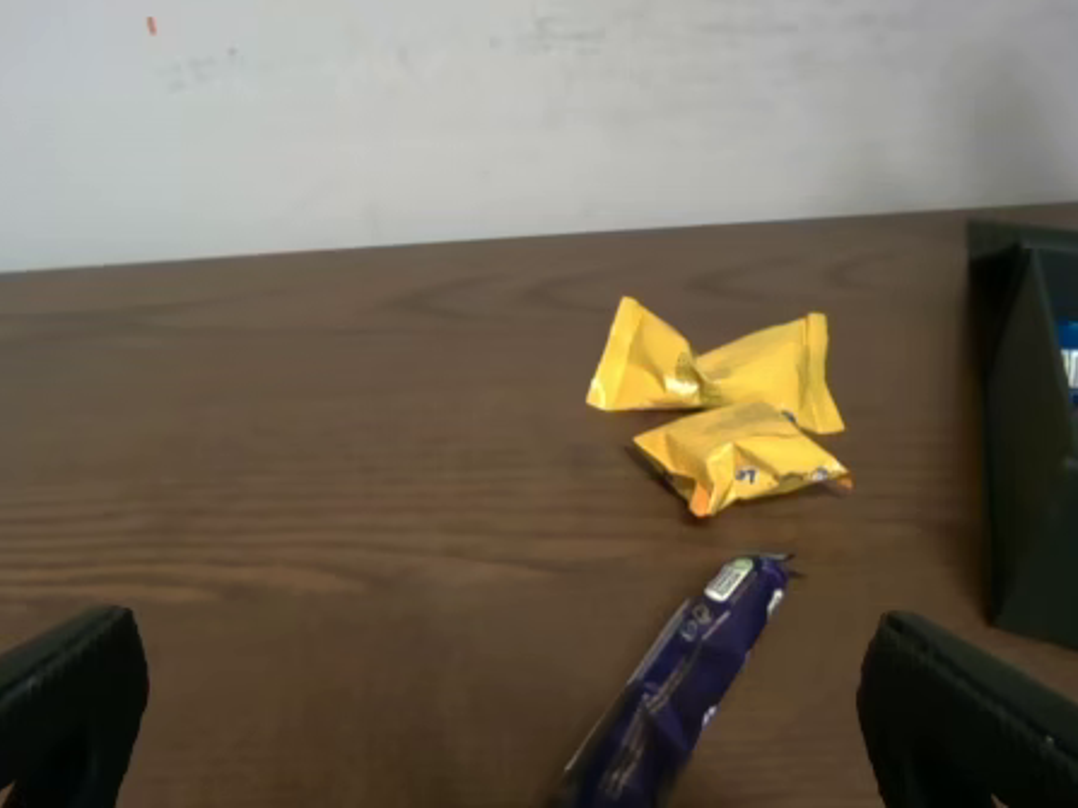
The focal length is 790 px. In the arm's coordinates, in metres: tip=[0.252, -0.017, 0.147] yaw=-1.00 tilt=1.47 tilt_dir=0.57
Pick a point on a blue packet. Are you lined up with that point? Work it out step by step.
Blue packet: at (637, 748)
Spot straight below the gripper: below the picture
Offset right in the picture ~ 0.038 m
Offset up in the picture ~ 0.074 m
Picture right, in the arm's axes = (cos(yaw), sin(yaw)) = (cos(-1.00), sin(-1.00)) = (0.540, -0.841)
Picture up, in the arm's axes = (-sin(yaw), cos(yaw)) = (0.841, 0.540)
Move = offset right * picture right + offset up * picture up = 0.038 * (0.540, -0.841) + 0.074 * (0.841, 0.540) = (0.083, 0.008) m
Target = tip + move = (0.252, -0.017) + (0.083, 0.008) = (0.335, -0.009) m
Distance to move = sqrt(0.083**2 + 0.008**2) = 0.083 m
Lined up (within 0.02 m)? 0.083 >= 0.02, so no
